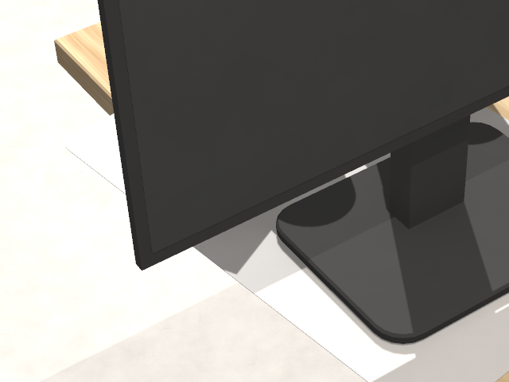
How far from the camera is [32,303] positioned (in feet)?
7.545

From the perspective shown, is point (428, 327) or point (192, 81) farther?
point (428, 327)

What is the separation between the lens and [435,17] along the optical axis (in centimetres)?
90.5

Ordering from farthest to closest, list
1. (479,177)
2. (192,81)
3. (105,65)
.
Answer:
1. (105,65)
2. (479,177)
3. (192,81)

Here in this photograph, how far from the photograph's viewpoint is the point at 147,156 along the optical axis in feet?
2.707

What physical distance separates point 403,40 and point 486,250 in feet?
0.664

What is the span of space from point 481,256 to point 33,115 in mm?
1804

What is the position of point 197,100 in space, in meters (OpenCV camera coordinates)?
(-0.035, -0.055, 0.823)

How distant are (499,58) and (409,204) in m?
0.132

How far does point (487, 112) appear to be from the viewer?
1159 mm

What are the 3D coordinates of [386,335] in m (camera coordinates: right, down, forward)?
(0.095, 0.103, 0.961)

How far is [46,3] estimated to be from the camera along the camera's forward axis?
3.003 metres

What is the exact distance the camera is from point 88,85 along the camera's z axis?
1243 mm

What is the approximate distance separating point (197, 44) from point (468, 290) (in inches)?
12.30

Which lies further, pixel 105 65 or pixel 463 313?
pixel 105 65

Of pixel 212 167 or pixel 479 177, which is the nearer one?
pixel 212 167

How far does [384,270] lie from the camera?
1.006m

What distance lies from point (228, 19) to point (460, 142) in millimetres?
281

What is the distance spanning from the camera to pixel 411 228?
103.9 cm

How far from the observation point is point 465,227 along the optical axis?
1.038 metres

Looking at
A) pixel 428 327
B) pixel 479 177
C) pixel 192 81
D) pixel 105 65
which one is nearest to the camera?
pixel 192 81

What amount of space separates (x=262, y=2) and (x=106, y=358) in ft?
4.796

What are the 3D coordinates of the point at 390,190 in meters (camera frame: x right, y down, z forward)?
(0.105, 0.000, 1.040)
